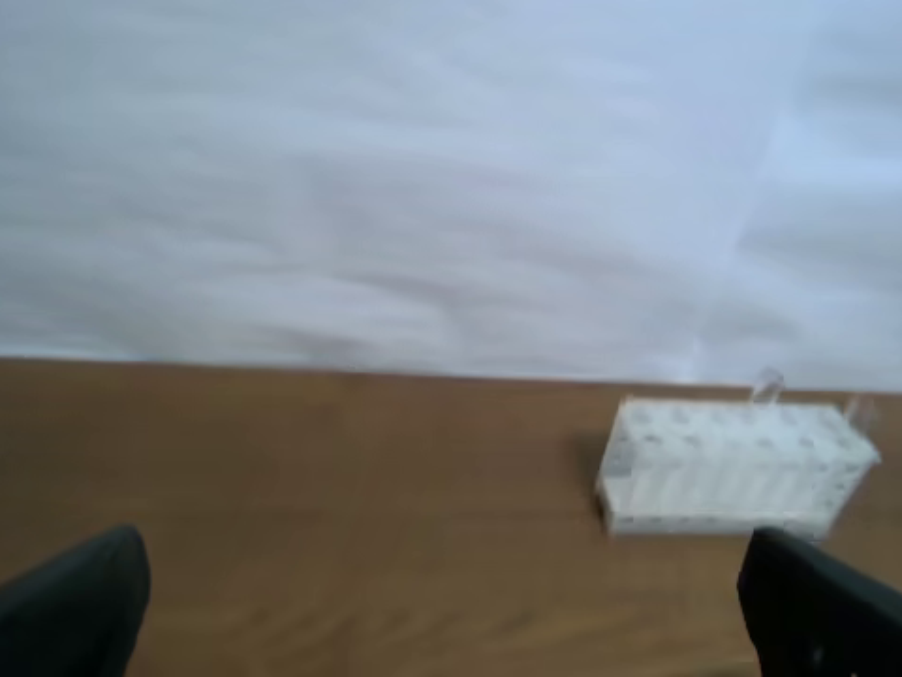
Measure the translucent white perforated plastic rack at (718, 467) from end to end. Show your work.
Actual size ~ 18.9 cm
Edges: (602, 465), (865, 472)
Apparent size = sqrt((865 - 602)**2 + (472 - 465)**2) = 263 px
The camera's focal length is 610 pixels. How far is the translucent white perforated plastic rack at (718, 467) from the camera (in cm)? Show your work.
Depth = focal length * actual size / apparent size = 610 * 18.9 / 263 = 43.8 cm
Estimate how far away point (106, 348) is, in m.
0.604
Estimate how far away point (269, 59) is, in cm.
45.5
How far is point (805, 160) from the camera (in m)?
0.508
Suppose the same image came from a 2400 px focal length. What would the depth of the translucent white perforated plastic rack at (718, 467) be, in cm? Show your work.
Depth = focal length * actual size / apparent size = 2400 * 18.9 / 263 = 172.5 cm
